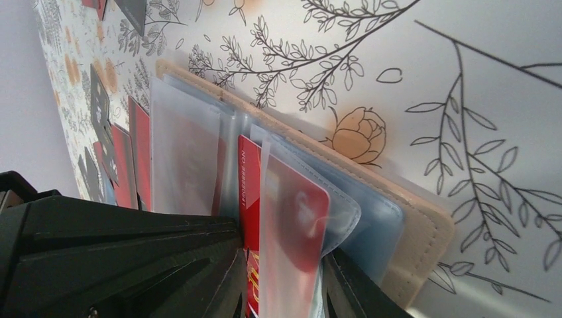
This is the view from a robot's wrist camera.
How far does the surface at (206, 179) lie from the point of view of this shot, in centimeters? The surface at (206, 179) appears at a camera distance of 15.0 cm.
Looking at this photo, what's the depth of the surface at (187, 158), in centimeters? The camera is separated from the surface at (187, 158) by 16.1 cm.
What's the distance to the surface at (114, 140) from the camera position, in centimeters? The surface at (114, 140) lies at roughly 28.1 cm from the camera.
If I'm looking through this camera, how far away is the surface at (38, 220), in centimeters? The camera is separated from the surface at (38, 220) by 10.7 cm.
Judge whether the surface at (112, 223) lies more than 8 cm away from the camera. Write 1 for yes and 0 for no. 1
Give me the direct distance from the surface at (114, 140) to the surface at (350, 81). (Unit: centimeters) The surface at (114, 140) and the surface at (350, 81) are 27.2 cm apart.
